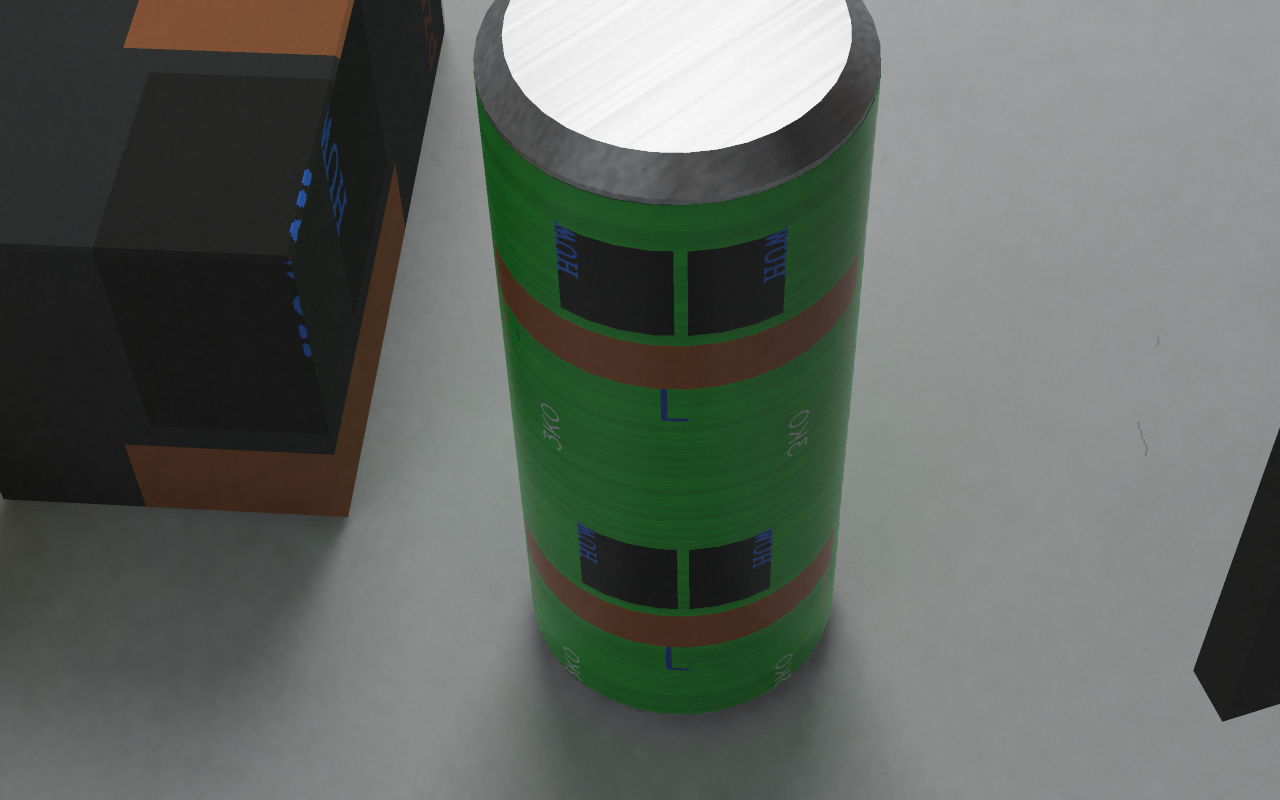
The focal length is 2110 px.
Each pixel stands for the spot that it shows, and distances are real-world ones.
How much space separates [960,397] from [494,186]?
0.495 ft

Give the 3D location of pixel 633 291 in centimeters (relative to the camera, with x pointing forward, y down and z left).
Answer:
(27.2, -1.4, 0.1)

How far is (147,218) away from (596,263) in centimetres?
10.1

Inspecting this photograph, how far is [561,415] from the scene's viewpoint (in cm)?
30.1

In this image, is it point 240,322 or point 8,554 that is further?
point 8,554

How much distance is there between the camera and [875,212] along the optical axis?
433 mm

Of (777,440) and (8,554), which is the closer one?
(777,440)

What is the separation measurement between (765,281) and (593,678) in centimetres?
10.6

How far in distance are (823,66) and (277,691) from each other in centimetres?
16.1

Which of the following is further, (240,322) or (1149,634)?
(1149,634)

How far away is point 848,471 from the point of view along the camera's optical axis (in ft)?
1.288

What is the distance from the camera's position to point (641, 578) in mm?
324

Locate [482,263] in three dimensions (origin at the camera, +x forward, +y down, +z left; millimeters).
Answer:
(427, -28, 32)

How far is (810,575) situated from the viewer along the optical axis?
1.116 ft

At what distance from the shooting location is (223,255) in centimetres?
33.3

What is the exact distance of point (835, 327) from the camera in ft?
0.964

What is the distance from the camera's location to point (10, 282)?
0.342 metres
